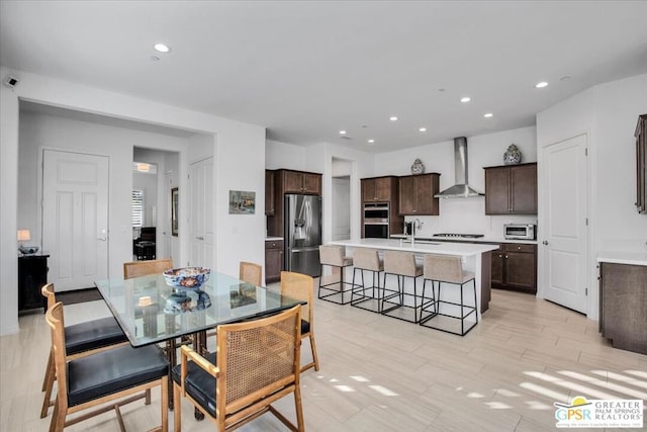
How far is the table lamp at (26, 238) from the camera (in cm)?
419.5
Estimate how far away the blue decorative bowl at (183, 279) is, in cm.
224.4
